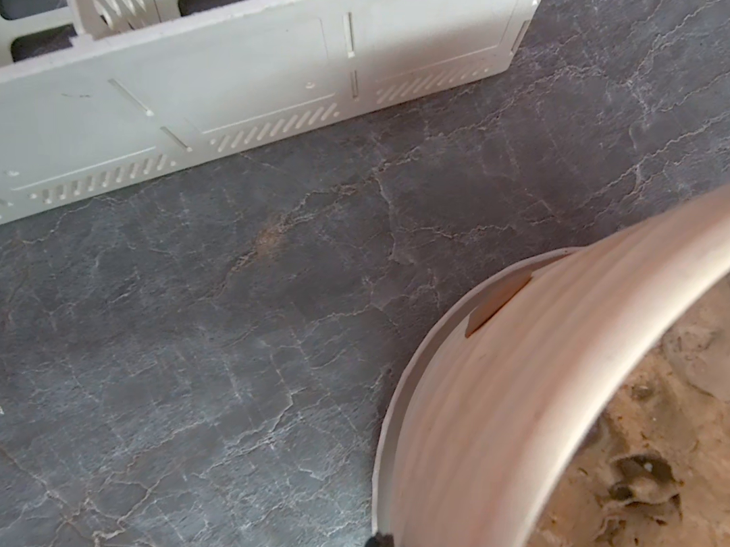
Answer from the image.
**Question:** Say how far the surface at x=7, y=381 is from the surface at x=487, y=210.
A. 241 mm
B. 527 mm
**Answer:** A

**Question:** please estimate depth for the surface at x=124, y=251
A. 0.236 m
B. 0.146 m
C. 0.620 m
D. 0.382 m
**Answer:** A

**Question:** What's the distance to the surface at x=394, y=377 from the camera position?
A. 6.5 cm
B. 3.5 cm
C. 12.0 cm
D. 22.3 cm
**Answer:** D

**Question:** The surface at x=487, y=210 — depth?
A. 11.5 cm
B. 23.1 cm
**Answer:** B

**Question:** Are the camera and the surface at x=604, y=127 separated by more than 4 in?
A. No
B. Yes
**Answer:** B

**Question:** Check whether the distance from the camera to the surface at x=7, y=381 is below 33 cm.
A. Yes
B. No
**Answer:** A

